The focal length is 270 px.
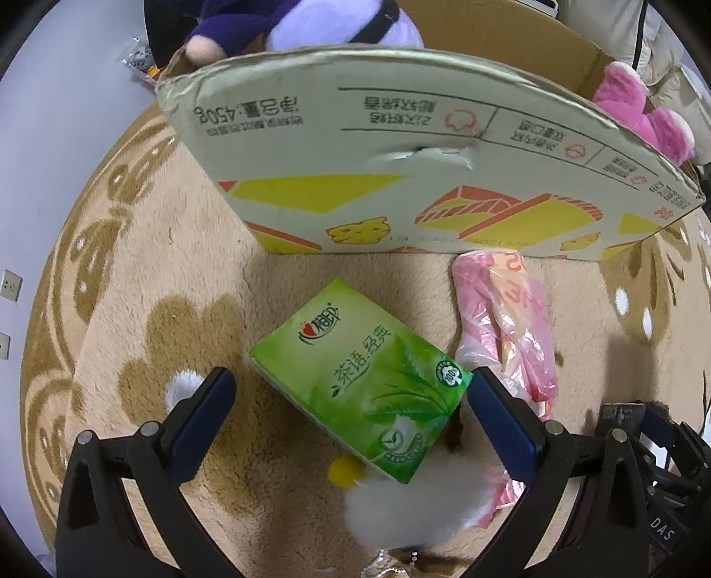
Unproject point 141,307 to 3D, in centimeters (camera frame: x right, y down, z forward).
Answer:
(-13.2, 1.1, 13.5)

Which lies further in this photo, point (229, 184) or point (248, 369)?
point (248, 369)

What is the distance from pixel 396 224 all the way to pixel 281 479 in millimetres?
131

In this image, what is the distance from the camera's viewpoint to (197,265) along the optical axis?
0.144m

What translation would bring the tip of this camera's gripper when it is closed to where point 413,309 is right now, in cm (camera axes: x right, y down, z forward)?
(3.1, -2.5, 0.5)

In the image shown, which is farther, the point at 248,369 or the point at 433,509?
the point at 248,369

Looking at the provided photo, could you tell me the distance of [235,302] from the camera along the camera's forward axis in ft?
0.446

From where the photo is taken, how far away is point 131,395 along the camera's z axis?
0.116 m

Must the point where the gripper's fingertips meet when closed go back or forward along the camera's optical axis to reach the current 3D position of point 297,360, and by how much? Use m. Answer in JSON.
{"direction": "back", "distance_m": 0.035}

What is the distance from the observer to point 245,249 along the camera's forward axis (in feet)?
0.473

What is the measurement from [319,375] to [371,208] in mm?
63

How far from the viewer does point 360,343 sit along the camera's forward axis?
0.100 metres

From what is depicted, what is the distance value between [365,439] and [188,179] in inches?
7.76

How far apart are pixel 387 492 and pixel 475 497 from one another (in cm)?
3.6

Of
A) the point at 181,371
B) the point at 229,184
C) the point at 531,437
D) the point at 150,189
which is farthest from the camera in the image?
the point at 150,189

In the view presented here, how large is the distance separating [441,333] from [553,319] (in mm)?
77

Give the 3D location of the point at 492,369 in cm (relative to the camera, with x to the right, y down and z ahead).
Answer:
(6.2, 3.5, 10.7)

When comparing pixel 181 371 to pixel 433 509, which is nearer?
pixel 433 509

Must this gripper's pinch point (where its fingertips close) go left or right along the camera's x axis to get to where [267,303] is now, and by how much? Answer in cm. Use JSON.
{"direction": "left", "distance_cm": 4.3}

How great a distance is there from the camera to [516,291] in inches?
4.50

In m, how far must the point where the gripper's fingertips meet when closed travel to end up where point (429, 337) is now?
0.041

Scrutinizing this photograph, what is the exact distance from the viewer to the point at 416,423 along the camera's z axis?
84 mm

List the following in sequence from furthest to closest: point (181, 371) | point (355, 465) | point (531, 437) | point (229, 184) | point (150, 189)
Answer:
1. point (150, 189)
2. point (181, 371)
3. point (355, 465)
4. point (229, 184)
5. point (531, 437)

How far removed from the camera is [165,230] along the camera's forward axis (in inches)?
5.98

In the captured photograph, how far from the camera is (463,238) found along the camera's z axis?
0.122 meters

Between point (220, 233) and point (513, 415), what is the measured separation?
6.65 inches

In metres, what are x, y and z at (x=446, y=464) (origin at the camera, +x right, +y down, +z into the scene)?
(0.036, 0.066, 0.084)
